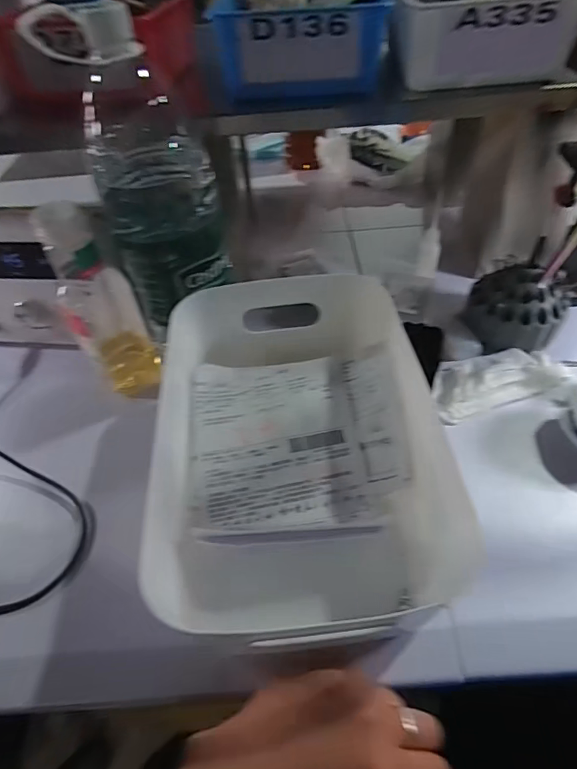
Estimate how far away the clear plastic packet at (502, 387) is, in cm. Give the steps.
Edges: (432, 397), (576, 367)
True size ~ 15.5 cm
Size in the image = sqrt((576 - 432)**2 + (397 - 367)**2) = 147 px
Focal length ~ 440 px
Distance = focal length * true size / size in the image = 440 * 15.5 / 147 = 46.4 cm
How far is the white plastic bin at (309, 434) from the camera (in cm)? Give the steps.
Edges: (313, 275), (313, 632)
True size ~ 30.6 cm
Size in the image = 632 - 275 = 357 px
Distance = focal length * true size / size in the image = 440 * 30.6 / 357 = 37.7 cm
